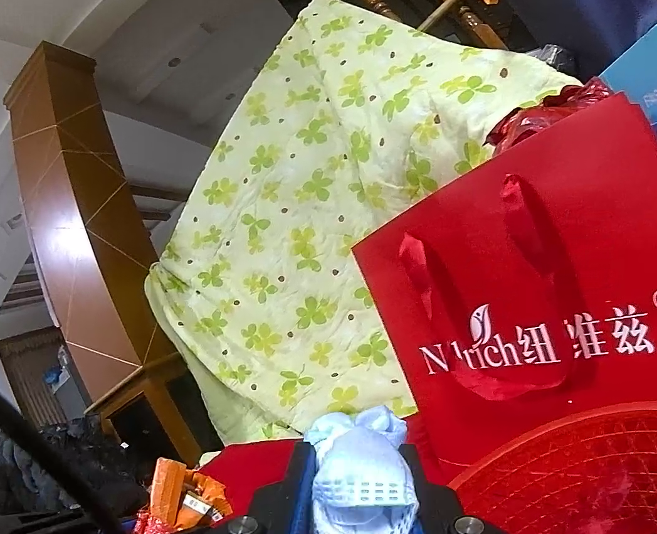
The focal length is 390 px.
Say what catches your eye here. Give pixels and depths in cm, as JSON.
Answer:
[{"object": "crumpled light blue face mask", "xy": [362, 491], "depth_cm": 7.9}]

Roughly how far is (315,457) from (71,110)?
1995 mm

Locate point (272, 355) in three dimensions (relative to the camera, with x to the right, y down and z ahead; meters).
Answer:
(-0.176, 0.271, 1.169)

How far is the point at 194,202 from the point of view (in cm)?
137.4

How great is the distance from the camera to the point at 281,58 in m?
1.283

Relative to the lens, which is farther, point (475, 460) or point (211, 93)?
point (211, 93)

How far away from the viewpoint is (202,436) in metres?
1.224

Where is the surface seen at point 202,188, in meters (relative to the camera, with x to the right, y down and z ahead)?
(-0.462, -0.305, 1.365)

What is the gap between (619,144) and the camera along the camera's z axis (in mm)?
182

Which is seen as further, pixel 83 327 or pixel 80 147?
pixel 80 147

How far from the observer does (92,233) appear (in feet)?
4.175

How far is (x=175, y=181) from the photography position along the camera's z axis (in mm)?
3817

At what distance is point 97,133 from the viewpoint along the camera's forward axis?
5.131 feet

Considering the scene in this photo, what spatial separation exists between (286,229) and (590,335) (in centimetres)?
105.5

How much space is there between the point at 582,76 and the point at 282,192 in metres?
0.941

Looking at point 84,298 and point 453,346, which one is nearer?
point 453,346

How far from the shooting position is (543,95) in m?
0.483

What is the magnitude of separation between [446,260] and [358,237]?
0.807m
